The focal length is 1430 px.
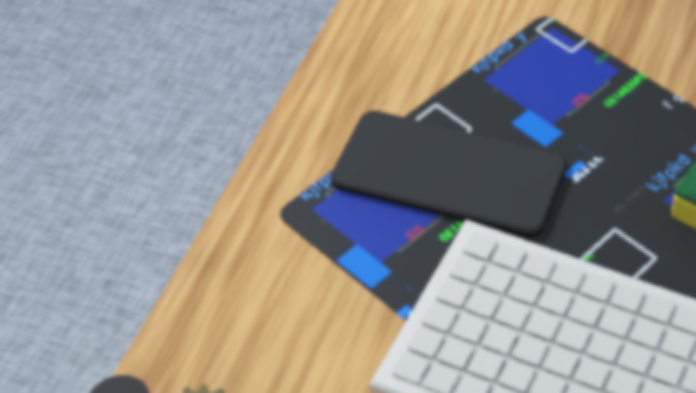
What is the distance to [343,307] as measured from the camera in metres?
0.866

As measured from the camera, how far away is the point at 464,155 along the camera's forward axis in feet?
3.035

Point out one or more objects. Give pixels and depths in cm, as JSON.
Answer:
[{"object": "phone", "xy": [450, 173], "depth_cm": 91.6}]

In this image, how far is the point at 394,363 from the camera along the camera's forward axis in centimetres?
82.0

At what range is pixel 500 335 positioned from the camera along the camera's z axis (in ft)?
2.699

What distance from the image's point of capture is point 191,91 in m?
2.192

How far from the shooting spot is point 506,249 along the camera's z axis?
0.862 m

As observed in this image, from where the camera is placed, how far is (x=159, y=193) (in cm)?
206.5

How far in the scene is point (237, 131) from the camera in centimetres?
213.2
